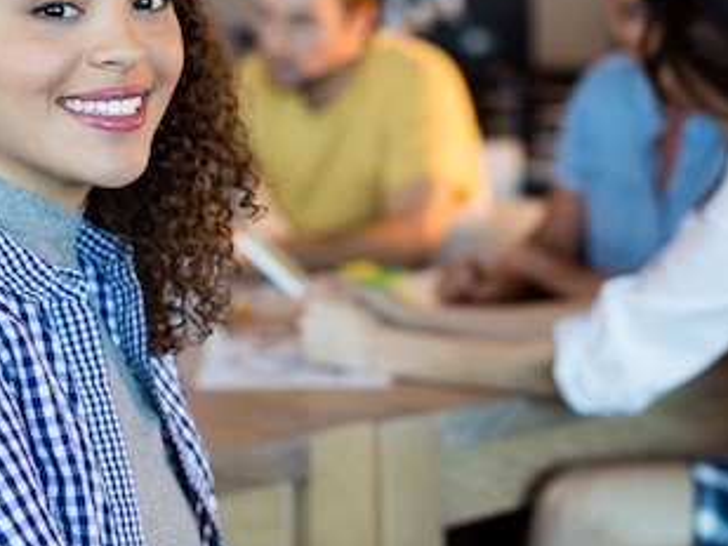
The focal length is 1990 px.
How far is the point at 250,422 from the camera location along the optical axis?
2.11 meters

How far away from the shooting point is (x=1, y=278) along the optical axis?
1341 millimetres

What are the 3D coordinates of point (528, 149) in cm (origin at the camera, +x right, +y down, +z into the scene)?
(58, -43, 695)

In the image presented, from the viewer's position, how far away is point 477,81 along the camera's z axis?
22.9 ft

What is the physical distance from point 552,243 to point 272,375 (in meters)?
1.02

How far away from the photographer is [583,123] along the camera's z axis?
324 cm

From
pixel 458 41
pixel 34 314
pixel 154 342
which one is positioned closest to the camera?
pixel 34 314

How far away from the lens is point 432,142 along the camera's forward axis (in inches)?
138

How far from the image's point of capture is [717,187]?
2210 mm

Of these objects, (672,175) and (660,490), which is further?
(672,175)

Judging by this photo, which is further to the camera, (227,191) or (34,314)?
(227,191)

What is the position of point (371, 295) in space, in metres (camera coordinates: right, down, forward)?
(0.01, 0.03, 2.66)

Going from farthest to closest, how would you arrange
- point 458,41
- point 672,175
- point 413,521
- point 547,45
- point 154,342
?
point 547,45 → point 458,41 → point 672,175 → point 413,521 → point 154,342

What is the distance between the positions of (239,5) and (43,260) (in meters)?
5.89

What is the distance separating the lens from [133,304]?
4.99 ft

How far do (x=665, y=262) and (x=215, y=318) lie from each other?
0.71 meters

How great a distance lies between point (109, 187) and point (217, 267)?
0.72 ft

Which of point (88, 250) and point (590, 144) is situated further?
point (590, 144)

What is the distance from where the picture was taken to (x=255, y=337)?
2609mm

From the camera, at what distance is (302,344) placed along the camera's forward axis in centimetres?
249

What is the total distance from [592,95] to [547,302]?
510mm

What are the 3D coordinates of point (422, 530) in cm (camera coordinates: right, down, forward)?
(6, 28, 219)

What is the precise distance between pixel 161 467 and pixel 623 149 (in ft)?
5.91
